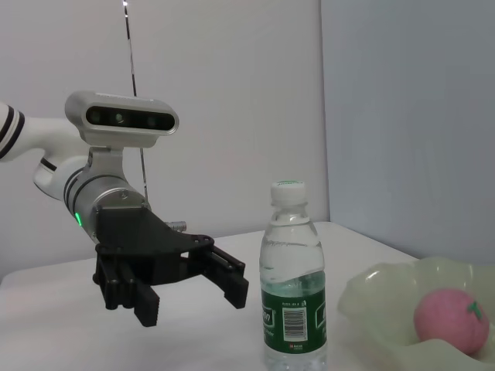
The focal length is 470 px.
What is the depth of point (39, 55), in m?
0.758
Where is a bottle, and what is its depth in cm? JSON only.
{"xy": [291, 256], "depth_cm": 41.2}
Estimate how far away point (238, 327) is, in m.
0.535
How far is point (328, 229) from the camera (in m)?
0.900
